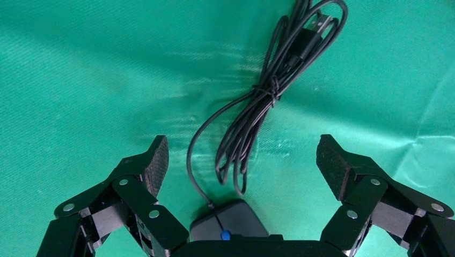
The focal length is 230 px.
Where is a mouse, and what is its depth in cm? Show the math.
Position in the image: (229, 227)
Opposite edges: (192, 222), (258, 217)
Size in pixels = √((258 - 192)² + (222 - 217)²) = 66 px
Real size ≈ 5.8 cm
Depth = focal length · real size / size in pixels = 230 · 5.8 / 66 = 20.2 cm
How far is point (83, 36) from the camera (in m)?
0.142
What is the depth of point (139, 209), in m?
0.084
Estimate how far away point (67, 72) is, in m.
0.146
